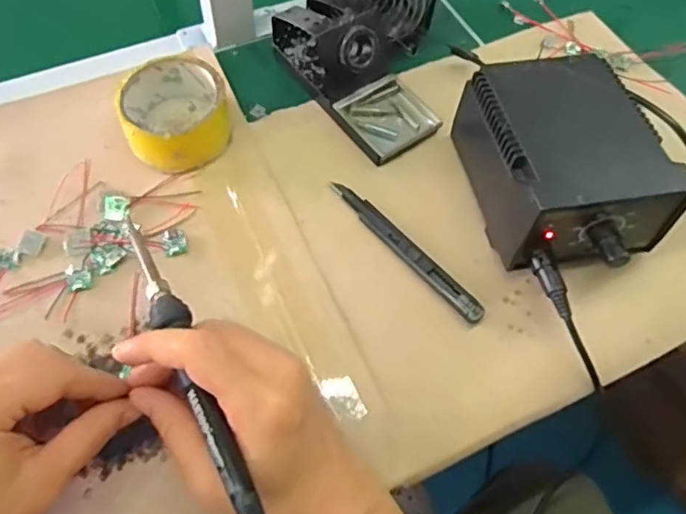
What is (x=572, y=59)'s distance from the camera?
0.44m

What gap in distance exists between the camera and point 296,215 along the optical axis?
17.99 inches

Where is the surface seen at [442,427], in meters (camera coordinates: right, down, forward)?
(0.062, 0.106, 0.394)

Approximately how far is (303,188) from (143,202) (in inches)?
5.01

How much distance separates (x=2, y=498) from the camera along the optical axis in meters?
0.28

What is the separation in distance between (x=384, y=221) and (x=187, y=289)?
0.16 meters

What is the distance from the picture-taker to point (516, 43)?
56.2 centimetres

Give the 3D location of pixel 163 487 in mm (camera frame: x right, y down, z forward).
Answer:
(-108, 135, 364)

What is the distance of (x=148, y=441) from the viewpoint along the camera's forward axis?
1.235 ft

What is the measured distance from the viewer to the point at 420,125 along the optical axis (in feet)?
1.62

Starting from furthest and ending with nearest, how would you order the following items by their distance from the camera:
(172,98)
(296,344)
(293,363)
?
(172,98), (296,344), (293,363)

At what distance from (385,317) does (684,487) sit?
83.3cm

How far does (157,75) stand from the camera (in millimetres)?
469

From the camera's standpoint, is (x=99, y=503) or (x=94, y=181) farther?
(x=94, y=181)

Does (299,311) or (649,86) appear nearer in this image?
(299,311)

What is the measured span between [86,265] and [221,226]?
0.337ft

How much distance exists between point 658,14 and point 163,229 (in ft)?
1.79

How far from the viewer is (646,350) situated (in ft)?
1.41

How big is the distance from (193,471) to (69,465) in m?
0.06

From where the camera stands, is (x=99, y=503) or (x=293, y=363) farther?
(x=99, y=503)

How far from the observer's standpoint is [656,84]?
0.52m

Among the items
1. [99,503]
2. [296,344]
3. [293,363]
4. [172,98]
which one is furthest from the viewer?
[172,98]

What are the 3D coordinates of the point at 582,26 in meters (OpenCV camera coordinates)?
(0.238, -0.230, 0.559)
